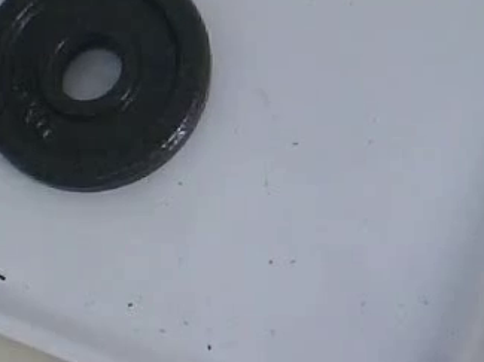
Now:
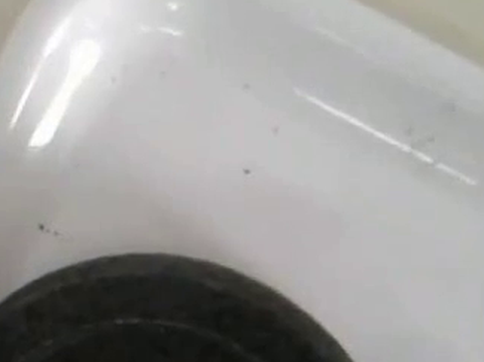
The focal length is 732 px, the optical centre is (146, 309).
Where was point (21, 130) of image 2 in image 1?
out of view
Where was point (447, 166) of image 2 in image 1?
out of view
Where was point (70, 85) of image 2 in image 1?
out of view
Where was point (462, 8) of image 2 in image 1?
out of view
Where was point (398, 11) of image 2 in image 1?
out of view
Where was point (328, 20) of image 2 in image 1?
out of view
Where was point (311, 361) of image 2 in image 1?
out of view
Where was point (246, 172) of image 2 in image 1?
out of view
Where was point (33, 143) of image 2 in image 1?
out of view
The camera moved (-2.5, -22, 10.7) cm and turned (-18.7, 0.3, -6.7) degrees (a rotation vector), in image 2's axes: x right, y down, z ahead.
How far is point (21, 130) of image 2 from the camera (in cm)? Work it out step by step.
Match in image 1: out of view, so can't triangulate
Depth ≈ 14.0 cm
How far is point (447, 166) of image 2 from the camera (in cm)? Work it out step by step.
Match in image 1: out of view, so can't triangulate
Depth ≈ 12.7 cm
